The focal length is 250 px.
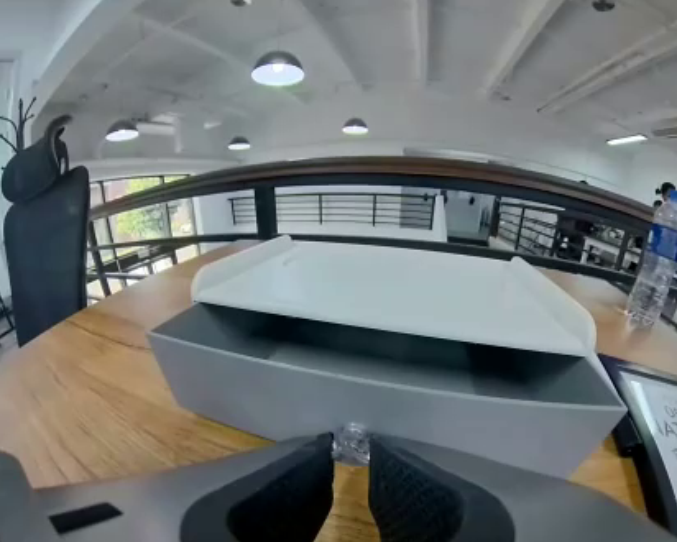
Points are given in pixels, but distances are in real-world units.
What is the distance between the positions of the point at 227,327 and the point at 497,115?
6.10m

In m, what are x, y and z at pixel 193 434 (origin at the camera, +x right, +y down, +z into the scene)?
(-0.093, 0.096, 0.121)

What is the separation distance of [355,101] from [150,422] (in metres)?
6.11

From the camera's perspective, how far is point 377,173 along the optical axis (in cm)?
65.7

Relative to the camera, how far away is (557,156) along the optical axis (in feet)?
13.34

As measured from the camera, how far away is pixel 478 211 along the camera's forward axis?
5204mm

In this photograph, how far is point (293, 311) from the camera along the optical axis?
13.9cm

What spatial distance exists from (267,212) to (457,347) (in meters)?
0.75

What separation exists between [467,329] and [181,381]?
0.555 ft

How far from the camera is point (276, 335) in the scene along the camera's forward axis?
0.20 meters

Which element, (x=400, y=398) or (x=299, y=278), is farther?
(x=299, y=278)

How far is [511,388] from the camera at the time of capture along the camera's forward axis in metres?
0.13

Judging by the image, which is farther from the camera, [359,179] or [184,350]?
[359,179]

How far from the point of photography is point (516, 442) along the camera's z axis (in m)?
0.08

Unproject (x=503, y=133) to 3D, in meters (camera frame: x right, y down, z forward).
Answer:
(3.301, -2.980, 4.292)

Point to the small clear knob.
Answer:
(350,444)

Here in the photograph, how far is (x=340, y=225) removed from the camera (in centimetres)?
603.8

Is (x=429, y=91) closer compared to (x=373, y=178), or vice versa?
(x=373, y=178)
